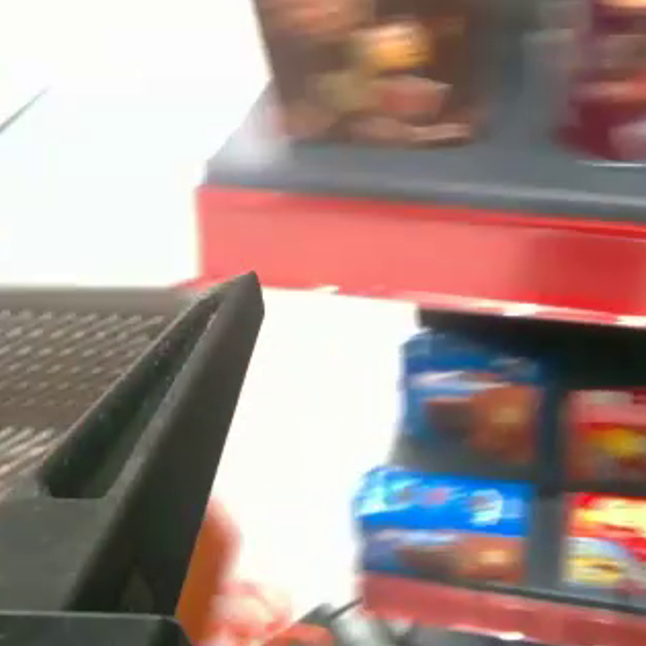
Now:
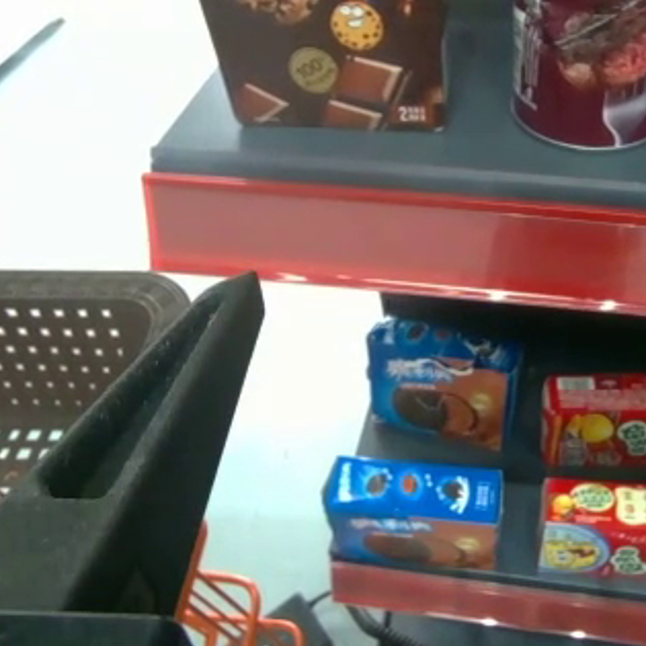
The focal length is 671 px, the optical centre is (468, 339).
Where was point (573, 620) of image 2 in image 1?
[597, 636]
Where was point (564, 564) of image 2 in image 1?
[593, 580]
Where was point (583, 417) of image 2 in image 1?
[613, 431]
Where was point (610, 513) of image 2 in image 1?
[639, 529]
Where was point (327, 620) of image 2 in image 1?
[354, 630]
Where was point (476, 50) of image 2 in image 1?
[515, 69]
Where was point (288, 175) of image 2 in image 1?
[332, 188]
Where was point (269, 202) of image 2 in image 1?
[314, 214]
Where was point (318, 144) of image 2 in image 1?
[362, 159]
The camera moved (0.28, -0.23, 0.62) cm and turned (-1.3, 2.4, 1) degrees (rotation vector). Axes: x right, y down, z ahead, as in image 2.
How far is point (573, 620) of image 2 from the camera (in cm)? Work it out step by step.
Match in image 1: (597, 636)
Lens distortion: small
With the camera's turn undone = (597, 636) rotated by (1.3, -2.4, -1) degrees = (572, 614)
Shift in y = 614 − 620 = -6 px, too small to triangulate
Depth ≈ 55.3 cm
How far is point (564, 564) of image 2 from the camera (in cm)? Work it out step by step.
Match in image 1: (593, 580)
Lens distortion: small
With the camera's turn undone = (593, 580) rotated by (1.3, -2.4, -1) degrees = (567, 559)
Shift in y = 559 − 564 = -5 px, too small to triangulate
Depth ≈ 53.5 cm
